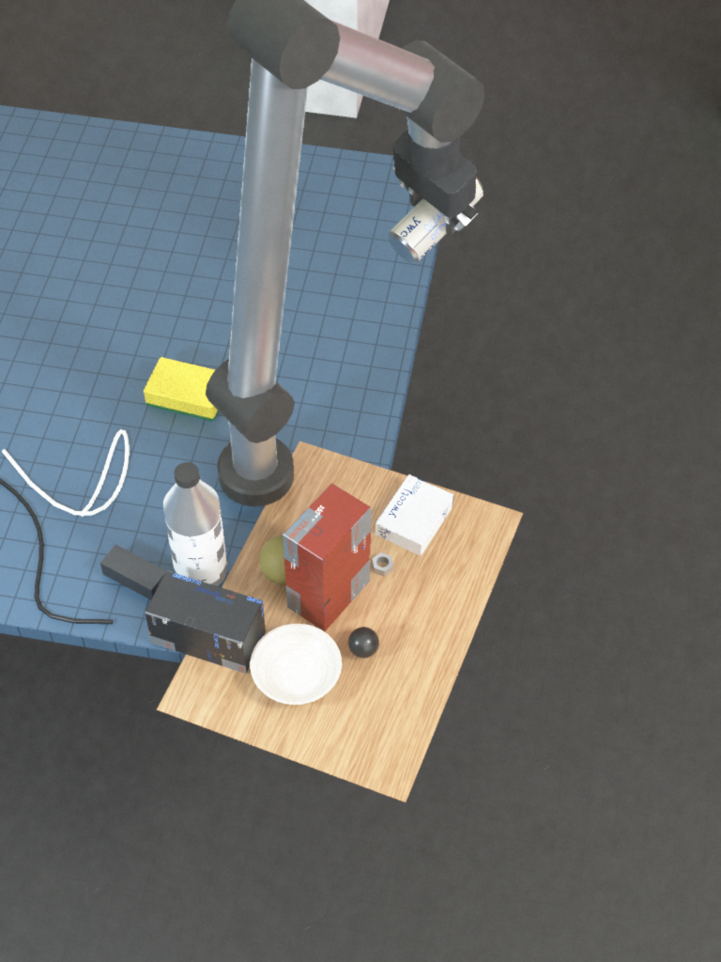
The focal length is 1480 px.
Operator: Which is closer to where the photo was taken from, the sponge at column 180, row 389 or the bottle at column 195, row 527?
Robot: The bottle.
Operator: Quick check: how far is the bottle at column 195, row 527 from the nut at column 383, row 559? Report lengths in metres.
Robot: Approximately 0.28 metres.
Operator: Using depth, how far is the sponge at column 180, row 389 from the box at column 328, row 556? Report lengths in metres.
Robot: Approximately 0.45 metres.
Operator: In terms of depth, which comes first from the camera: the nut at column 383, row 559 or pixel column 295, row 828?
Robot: The nut at column 383, row 559.
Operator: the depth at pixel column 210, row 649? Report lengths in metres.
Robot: Approximately 1.85 metres.
